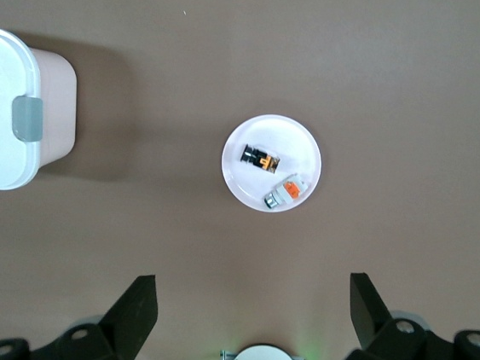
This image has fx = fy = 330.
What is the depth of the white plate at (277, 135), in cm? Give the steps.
Actual size ≈ 18.5 cm
Opposite edges: (222, 163), (320, 163)
Size in pixels = 320 - 222 = 98 px
Depth = focal length * actual size / size in pixels = 330 * 18.5 / 98 = 62.3 cm
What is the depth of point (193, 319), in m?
0.718
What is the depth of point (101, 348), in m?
0.095
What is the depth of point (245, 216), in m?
0.657
